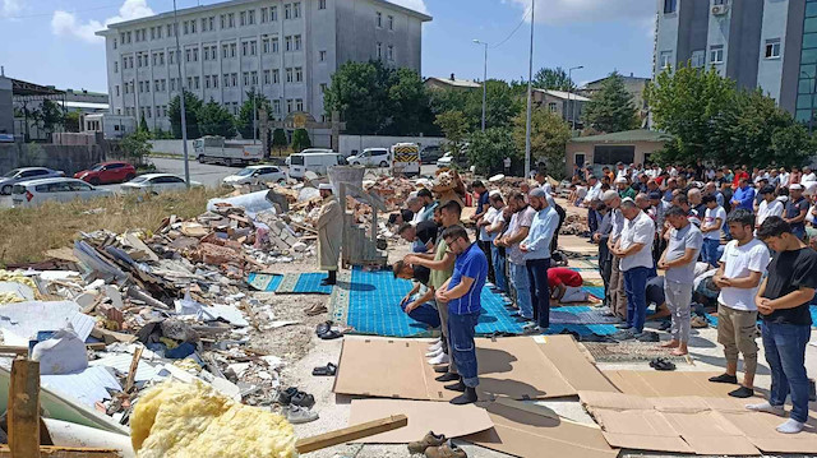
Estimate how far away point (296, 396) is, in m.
6.066
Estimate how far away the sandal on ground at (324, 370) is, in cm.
691.2
